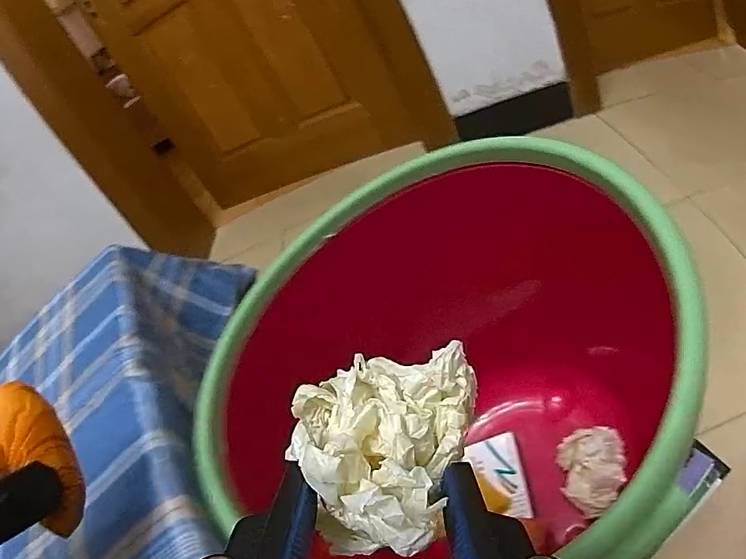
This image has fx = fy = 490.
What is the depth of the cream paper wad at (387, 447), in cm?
12.1
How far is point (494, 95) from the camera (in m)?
1.161
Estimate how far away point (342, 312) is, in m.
0.319
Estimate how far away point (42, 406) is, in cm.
15.0
